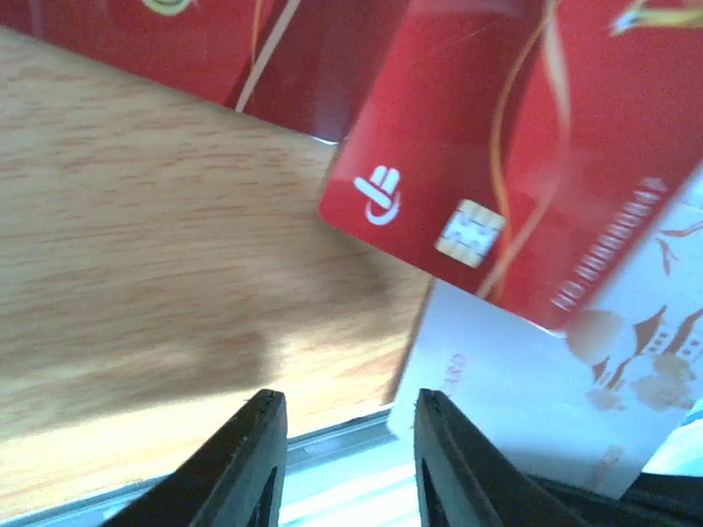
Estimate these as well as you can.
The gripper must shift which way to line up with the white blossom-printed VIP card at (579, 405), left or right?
Right.

